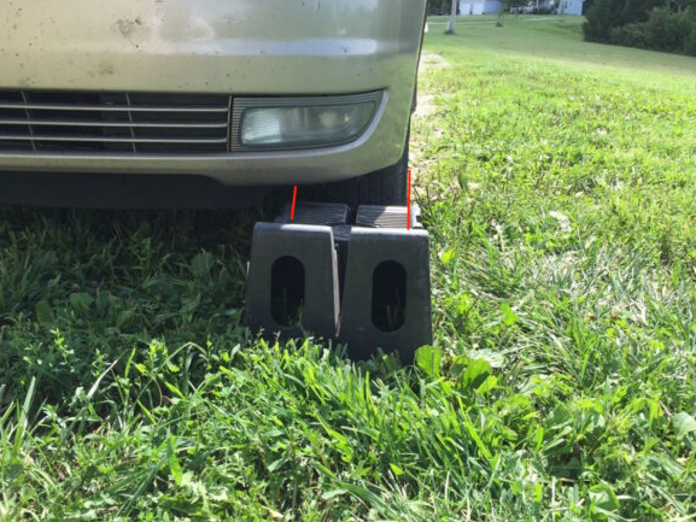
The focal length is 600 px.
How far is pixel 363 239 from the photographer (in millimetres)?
1572

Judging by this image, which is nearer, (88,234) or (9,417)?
(9,417)

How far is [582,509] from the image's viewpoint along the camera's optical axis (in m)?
1.13

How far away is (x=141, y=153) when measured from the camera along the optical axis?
5.41 ft

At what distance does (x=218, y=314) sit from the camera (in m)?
1.74

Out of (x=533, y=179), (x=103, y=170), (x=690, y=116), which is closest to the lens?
(x=103, y=170)

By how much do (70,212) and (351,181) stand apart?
115 centimetres

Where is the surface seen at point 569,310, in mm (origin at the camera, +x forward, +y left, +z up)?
(1841, -691, -154)

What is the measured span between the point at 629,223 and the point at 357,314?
1.56 meters

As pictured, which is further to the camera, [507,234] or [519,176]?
[519,176]

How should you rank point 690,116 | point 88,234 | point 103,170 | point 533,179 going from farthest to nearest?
1. point 690,116
2. point 533,179
3. point 88,234
4. point 103,170

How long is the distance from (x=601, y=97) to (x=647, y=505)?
6487mm

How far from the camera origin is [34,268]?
1.96 metres

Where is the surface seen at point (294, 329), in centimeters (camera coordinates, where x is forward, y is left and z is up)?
(163, 14, -19)

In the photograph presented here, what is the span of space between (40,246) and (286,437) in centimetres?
134

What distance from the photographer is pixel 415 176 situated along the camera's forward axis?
3.37m

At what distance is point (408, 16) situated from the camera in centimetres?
178

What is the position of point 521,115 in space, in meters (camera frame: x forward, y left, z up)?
(5.06, -1.48, 1.24)

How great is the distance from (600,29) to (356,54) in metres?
43.9

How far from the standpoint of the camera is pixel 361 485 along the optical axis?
3.88ft

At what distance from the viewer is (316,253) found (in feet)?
5.25

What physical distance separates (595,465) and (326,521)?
0.58 meters

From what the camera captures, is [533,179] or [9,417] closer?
[9,417]
